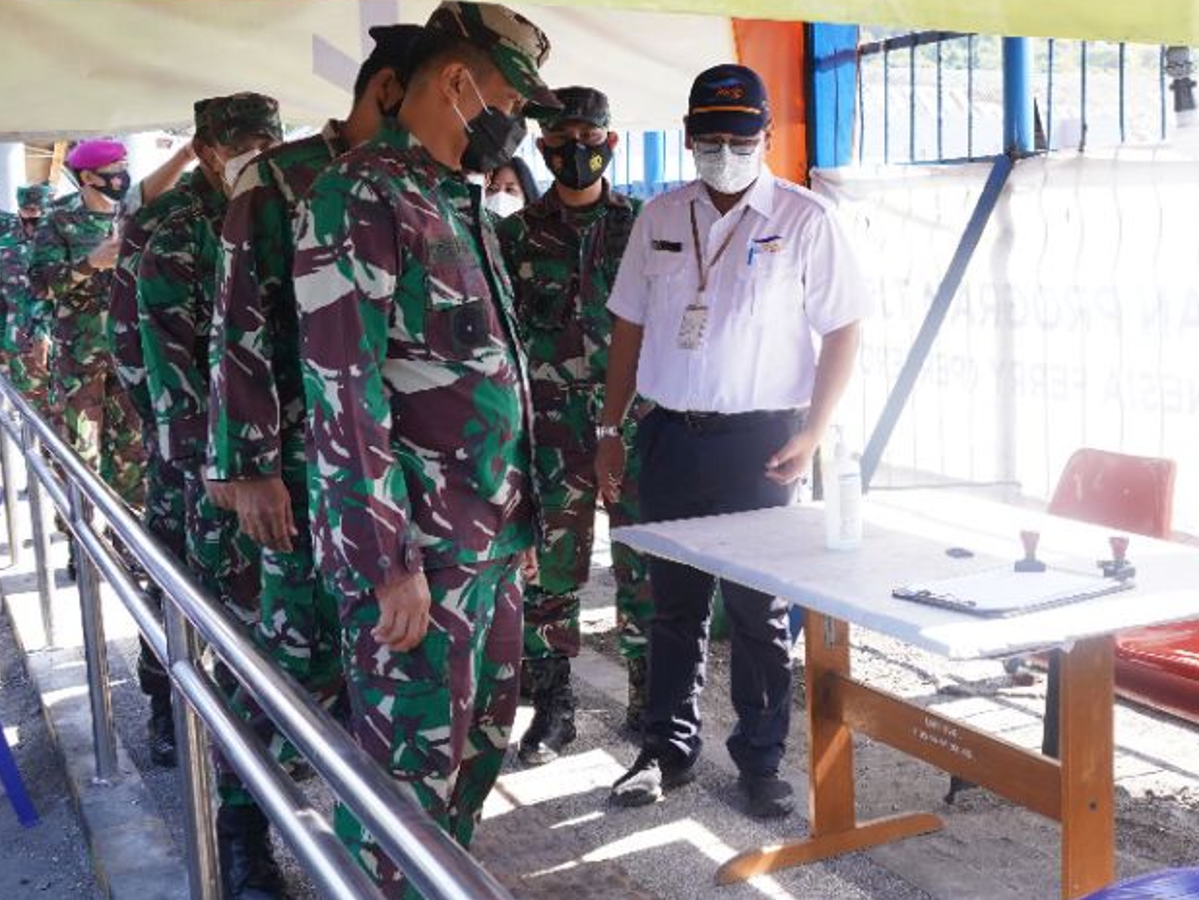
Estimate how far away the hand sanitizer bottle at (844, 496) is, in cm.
326.2
